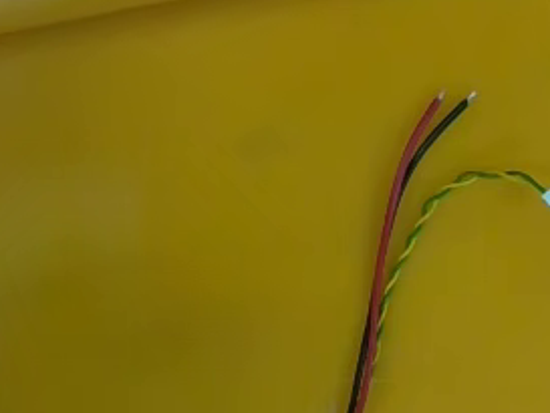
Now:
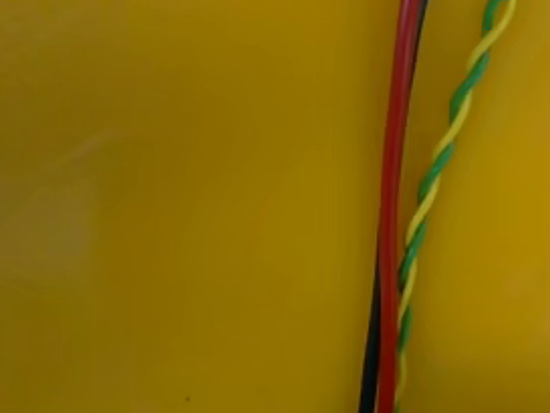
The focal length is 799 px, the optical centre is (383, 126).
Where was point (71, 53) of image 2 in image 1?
[248, 208]
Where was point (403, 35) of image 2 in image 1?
[389, 214]
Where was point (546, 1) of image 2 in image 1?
[449, 203]
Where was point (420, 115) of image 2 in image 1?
[393, 243]
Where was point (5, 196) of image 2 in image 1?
[210, 262]
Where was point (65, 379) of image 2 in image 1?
[224, 342]
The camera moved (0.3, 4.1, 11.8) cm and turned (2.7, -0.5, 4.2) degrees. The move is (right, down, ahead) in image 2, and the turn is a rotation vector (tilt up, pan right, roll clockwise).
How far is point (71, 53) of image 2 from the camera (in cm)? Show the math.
In image 1: (248, 208)
Lens distortion: small
Without the rotation = (248, 208) rotated by (-2.7, 0.5, -4.2) degrees = (262, 256)
Shift in y = 256 - 53 = 203 px
Pixels from centre = 256 - 126 = 130 px
Depth = (focal length * move down - pixels from centre * move ahead) / shift = (799 * 4.1 - 130 * 11.8) / 203 = (3275.9 - 1534) / 203 = 1741.9 / 203 = 8.6 cm
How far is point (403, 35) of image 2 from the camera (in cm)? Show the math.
In image 1: (389, 214)
Lens distortion: small
Without the rotation = (389, 214) rotated by (-2.7, 0.5, -4.2) degrees = (404, 251)
Shift in y = 251 - 35 = 216 px
Pixels from centre = 251 - 126 = 125 px
Depth = (focal length * move down - pixels from centre * move ahead) / shift = (799 * 4.1 - 125 * 11.8) / 216 = (3275.9 - 1475) / 216 = 1800.9 / 216 = 8.3 cm
